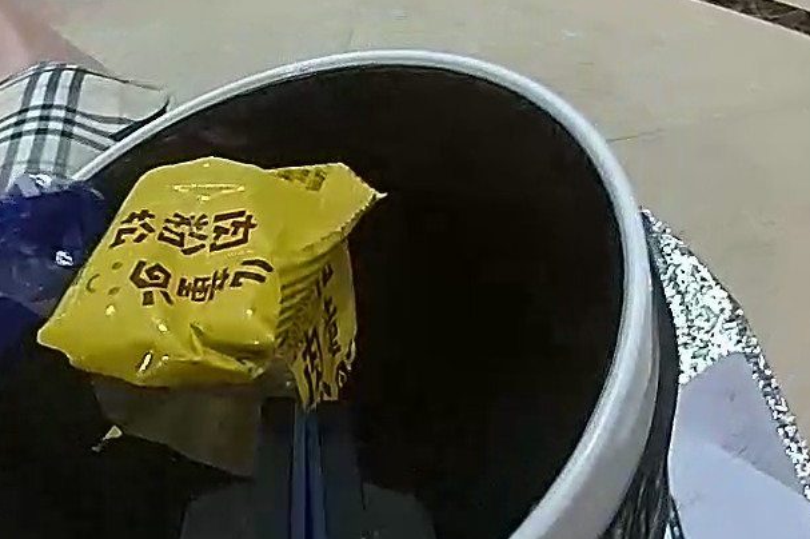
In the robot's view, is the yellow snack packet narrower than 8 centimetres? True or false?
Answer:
true
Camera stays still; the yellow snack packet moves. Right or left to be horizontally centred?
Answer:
right
